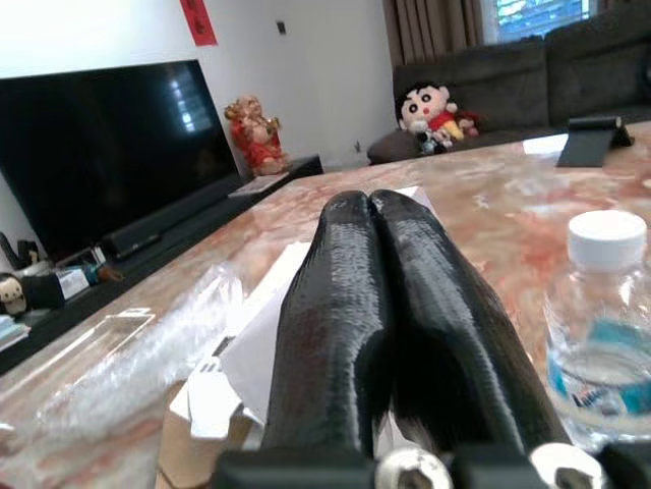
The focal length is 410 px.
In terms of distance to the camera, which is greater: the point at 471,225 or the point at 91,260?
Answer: the point at 91,260
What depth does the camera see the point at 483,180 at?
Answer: approximately 68.3cm
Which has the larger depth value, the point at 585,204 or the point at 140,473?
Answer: the point at 585,204
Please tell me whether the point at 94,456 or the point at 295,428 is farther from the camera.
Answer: the point at 94,456
